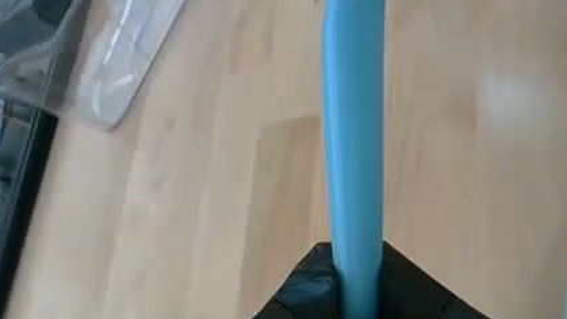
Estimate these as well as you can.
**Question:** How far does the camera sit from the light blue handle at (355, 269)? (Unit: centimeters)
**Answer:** 8.6

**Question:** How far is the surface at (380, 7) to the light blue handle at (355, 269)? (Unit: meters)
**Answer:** 0.066

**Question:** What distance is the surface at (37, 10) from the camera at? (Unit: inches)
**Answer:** 21.9

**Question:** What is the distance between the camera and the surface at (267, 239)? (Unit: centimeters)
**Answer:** 26.5

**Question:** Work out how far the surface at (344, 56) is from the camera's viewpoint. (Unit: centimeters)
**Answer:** 10.4

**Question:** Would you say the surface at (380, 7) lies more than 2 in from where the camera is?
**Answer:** Yes

